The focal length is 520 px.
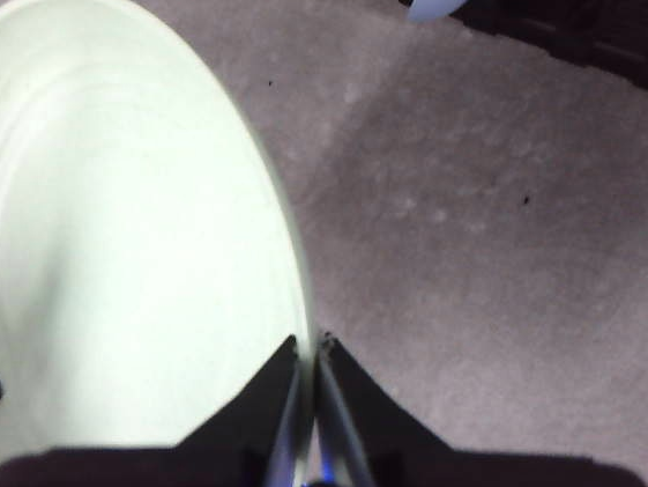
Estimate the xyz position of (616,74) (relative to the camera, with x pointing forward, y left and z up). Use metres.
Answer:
(0.327, -0.180, 0.104)

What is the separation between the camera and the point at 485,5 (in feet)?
1.10

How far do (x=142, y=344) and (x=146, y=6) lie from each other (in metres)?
0.40

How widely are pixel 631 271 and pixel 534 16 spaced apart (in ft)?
0.55

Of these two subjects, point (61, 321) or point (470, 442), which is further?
point (470, 442)

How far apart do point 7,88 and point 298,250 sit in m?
0.14

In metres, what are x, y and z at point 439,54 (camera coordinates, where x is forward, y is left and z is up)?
(0.370, -0.081, 0.133)

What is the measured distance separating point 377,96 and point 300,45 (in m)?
0.08

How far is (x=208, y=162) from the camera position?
0.15 m

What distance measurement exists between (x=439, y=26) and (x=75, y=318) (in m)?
0.31

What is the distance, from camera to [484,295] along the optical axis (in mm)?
348

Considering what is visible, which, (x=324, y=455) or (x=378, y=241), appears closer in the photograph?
(x=324, y=455)

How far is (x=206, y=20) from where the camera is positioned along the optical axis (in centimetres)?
44.9

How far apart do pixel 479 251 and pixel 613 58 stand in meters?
0.14

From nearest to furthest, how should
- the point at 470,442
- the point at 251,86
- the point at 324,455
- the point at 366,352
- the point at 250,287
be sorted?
the point at 324,455, the point at 250,287, the point at 470,442, the point at 366,352, the point at 251,86

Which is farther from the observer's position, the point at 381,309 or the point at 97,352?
the point at 381,309

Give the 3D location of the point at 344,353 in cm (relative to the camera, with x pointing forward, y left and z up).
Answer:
(11.9, -0.5, -2.5)

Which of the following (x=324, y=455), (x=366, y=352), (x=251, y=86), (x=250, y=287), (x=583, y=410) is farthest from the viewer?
(x=251, y=86)

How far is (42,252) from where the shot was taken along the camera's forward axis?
0.668 ft

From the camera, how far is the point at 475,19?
0.35 meters

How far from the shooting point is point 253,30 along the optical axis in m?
0.43

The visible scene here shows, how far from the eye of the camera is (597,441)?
318 millimetres

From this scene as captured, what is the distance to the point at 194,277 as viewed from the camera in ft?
0.55
